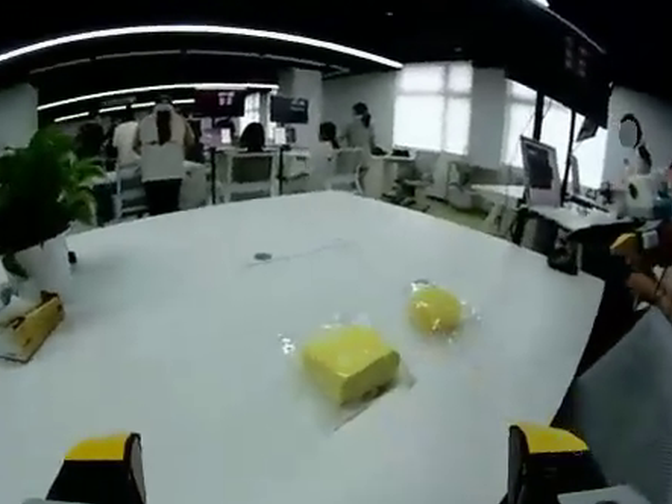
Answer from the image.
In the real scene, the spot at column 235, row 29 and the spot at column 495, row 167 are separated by 423.7 cm, point to point.
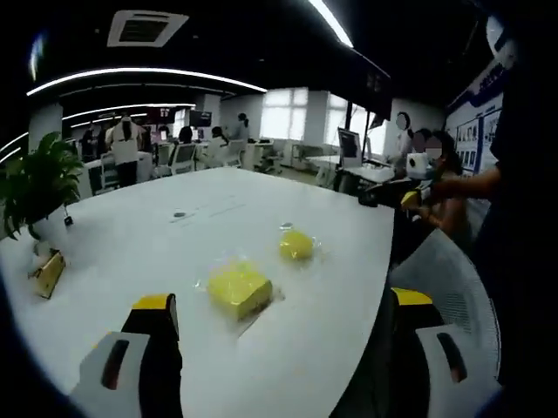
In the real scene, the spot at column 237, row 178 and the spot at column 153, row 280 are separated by 80.7 cm, point to point.
